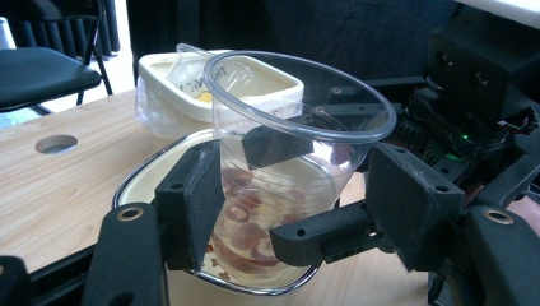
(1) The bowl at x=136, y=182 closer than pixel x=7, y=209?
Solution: yes
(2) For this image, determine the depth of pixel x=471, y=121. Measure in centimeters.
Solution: 13.6 centimeters
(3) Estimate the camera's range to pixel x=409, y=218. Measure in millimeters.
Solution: 76 millimeters
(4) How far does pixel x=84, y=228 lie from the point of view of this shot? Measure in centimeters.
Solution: 29.3 centimeters
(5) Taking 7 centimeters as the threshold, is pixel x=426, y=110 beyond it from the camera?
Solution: yes
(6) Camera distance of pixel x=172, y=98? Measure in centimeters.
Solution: 27.5 centimeters
